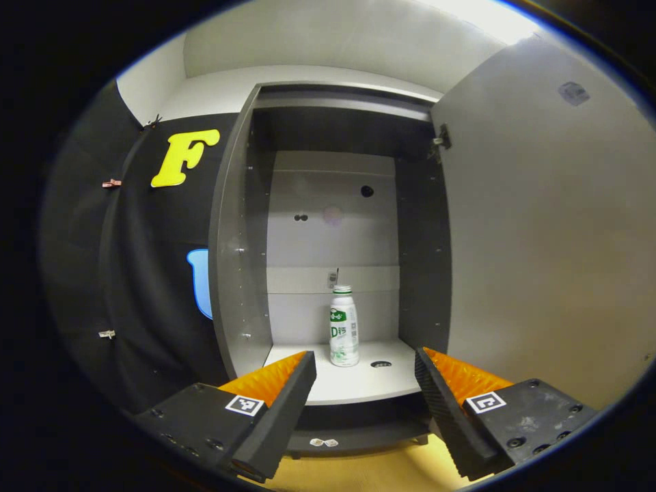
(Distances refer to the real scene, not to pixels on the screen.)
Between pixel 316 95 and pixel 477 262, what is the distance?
44.4 centimetres

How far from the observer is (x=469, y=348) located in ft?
0.764

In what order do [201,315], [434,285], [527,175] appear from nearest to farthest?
[527,175]
[434,285]
[201,315]

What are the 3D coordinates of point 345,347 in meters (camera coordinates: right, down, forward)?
(0.029, 0.239, 0.409)

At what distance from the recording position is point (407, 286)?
0.504m

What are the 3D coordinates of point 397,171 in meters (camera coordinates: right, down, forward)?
(0.197, -0.250, 0.585)

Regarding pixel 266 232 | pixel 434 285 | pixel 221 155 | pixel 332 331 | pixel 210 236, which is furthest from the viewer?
pixel 221 155

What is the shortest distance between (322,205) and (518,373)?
58.4 centimetres

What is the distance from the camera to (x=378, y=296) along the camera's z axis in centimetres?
56.0

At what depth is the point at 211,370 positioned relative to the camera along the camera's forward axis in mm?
640

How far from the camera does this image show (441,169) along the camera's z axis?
335mm

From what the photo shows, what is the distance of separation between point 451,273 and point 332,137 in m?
0.454

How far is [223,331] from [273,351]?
294mm

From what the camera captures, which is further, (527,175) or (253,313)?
(253,313)

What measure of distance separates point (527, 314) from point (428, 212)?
0.304m

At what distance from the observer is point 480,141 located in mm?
215

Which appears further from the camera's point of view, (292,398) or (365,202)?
(365,202)

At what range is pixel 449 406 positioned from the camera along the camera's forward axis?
0.195ft

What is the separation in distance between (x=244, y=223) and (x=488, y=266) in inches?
15.37

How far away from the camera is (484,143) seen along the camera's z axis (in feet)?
0.684

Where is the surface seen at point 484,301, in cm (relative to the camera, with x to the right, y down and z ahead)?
(19.9, 8.3, 21.9)

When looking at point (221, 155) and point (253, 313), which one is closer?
point (253, 313)

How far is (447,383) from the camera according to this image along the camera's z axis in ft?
0.261
